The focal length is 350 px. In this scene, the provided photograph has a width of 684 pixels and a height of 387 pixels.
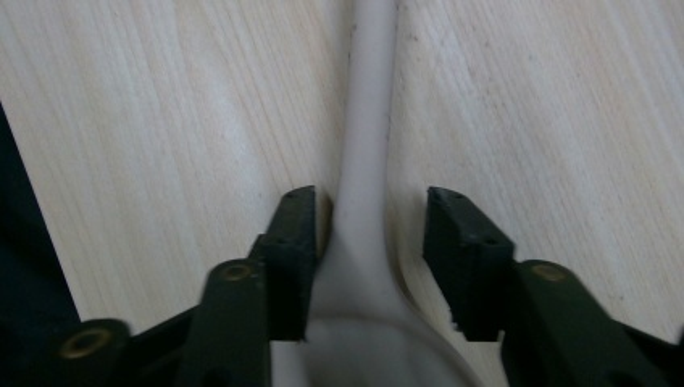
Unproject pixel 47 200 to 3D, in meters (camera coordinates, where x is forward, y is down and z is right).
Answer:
(0.113, 0.002, -0.096)

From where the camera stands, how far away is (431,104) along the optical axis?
111 mm

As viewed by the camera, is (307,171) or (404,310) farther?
(307,171)

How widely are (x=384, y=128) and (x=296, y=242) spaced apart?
0.06m

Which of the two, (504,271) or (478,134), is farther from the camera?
(478,134)

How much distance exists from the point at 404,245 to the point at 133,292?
0.291 feet

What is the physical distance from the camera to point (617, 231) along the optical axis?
0.363 feet

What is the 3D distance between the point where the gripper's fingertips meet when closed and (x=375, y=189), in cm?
1.1

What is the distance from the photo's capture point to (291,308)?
0.07 metres

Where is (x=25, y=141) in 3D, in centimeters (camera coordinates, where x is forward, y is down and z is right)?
(11.4, -1.7, -10.3)

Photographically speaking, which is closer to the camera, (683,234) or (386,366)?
(386,366)

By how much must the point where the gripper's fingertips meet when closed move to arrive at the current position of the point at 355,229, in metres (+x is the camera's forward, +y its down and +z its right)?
(-0.022, 0.001, -0.005)

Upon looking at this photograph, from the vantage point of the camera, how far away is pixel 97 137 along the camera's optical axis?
0.371 ft

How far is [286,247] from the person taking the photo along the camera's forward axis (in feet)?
0.22

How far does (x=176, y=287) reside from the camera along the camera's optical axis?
4.45 inches

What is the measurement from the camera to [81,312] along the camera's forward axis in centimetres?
11.3

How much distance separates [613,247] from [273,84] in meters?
0.12

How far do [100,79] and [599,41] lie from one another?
162mm

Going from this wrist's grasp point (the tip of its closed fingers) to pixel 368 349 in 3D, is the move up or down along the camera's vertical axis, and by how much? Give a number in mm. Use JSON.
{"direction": "down", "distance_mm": 31}

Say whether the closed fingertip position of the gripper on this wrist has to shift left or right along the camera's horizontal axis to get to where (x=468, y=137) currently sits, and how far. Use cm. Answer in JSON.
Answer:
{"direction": "right", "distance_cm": 3.2}

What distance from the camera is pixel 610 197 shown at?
0.365ft

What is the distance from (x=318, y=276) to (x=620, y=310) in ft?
0.32

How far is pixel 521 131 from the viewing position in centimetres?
11.1

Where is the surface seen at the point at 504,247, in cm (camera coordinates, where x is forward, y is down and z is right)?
(7.0, 1.1, 3.3)

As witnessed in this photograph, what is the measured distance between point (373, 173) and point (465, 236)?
0.135ft
